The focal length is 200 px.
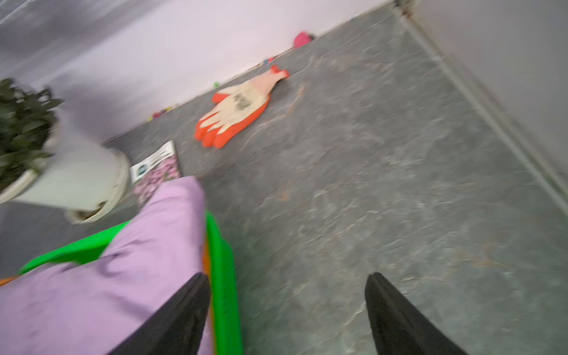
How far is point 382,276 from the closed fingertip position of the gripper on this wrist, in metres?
0.045

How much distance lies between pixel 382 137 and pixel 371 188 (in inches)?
3.18

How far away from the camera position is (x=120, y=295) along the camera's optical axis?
19.8cm

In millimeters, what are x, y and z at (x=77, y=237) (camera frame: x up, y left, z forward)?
(-129, 453, 436)

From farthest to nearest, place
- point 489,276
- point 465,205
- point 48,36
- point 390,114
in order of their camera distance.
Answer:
point 48,36
point 390,114
point 465,205
point 489,276

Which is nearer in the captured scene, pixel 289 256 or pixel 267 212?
pixel 289 256

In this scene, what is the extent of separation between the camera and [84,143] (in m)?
0.381

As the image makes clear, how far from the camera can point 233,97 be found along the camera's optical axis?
0.415 meters

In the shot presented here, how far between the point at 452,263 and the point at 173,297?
28.7 cm

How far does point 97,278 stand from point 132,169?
31.3 centimetres

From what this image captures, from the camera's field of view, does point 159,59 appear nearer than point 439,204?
No

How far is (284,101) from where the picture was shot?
399 millimetres

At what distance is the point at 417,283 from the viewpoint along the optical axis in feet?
0.764

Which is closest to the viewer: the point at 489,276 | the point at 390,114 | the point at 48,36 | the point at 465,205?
the point at 489,276

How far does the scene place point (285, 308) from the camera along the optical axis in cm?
26.5

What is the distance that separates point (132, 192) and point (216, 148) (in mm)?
218

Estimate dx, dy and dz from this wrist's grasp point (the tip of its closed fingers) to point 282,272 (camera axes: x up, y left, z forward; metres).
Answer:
(-0.078, 0.002, 0.187)

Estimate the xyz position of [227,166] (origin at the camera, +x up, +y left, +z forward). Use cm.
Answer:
(1.5, 10.8, 38.1)

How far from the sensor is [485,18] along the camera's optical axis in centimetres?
31.3

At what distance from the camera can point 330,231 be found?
283 millimetres

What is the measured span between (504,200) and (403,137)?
0.132 m

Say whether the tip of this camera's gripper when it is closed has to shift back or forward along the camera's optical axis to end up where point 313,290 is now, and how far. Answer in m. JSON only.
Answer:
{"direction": "forward", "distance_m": 0.168}

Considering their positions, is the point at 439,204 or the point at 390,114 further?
the point at 390,114

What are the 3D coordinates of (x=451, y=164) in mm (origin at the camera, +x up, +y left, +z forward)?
(12, -225, 267)

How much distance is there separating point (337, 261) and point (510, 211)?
0.207 m

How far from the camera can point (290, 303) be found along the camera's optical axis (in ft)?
0.870

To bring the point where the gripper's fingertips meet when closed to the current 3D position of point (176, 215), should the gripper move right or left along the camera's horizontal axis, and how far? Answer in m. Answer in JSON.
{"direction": "left", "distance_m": 0.116}
